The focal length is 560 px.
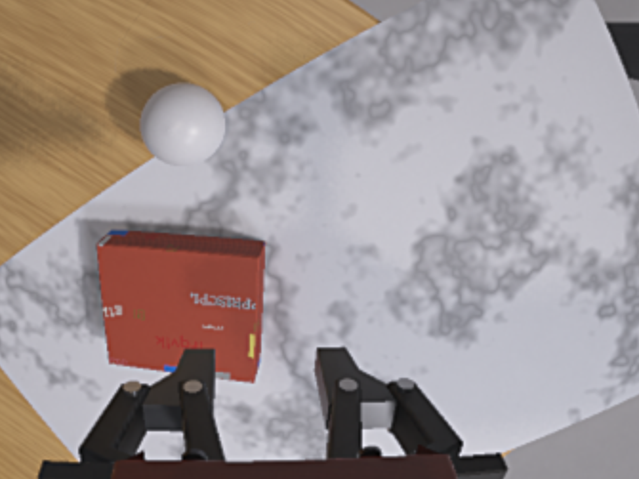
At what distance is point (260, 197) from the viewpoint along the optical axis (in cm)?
28.4

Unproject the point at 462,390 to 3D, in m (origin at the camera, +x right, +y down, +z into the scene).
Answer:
(0.087, 0.086, 0.317)

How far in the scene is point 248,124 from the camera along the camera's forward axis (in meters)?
0.27

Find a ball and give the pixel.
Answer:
(182,124)

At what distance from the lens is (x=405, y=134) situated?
269 millimetres

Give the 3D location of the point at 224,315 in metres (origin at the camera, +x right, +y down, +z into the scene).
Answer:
(-0.049, 0.039, 0.283)

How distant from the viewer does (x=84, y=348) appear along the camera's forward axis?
0.32 m

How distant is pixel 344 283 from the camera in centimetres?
29.8

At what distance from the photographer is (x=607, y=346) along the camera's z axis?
0.989 ft

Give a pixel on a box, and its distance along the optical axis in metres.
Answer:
(182,300), 0.281 metres

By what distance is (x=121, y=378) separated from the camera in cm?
33.0

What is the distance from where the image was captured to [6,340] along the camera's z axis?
0.33m
